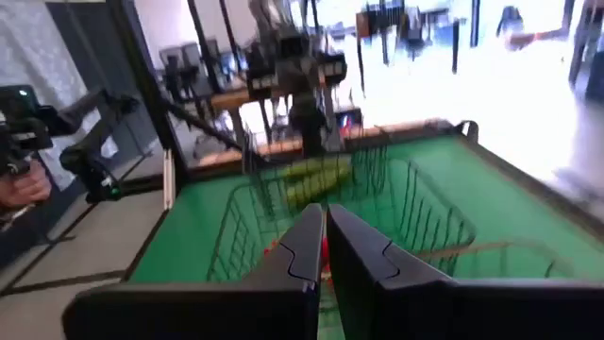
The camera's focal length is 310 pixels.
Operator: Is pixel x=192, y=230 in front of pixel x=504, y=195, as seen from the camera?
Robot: no
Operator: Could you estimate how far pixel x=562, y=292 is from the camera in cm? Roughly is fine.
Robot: 4
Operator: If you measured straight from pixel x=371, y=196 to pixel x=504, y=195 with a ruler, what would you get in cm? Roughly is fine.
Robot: 25
